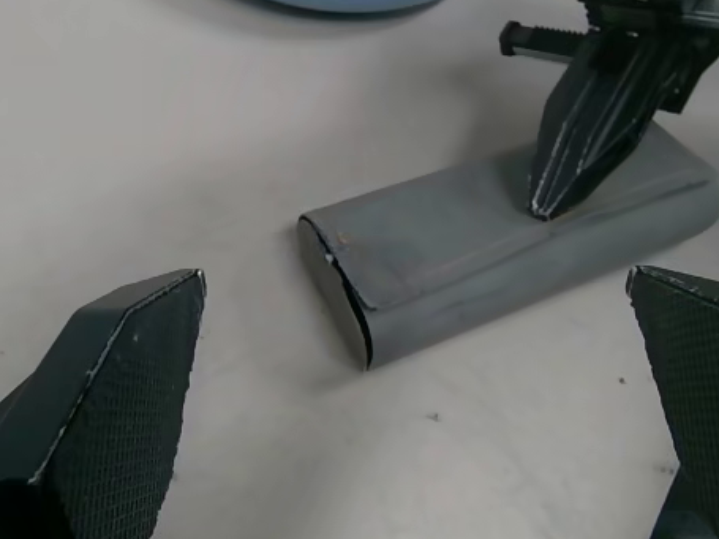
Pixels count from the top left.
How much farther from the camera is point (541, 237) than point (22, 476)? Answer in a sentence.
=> The gap is 158mm.
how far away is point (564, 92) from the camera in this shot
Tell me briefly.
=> Approximately 216mm.
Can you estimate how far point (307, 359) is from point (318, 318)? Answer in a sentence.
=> I'd say 16mm.
